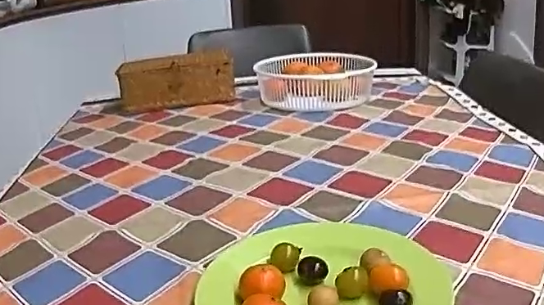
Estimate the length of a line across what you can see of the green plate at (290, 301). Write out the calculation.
Actual size ~ 22.0 cm
Edge pixels: (192, 301), (454, 301)
Size in pixels = 454 - 192 = 262 px
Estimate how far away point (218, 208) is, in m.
0.616
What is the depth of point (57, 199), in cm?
67.7
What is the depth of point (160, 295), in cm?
46.2
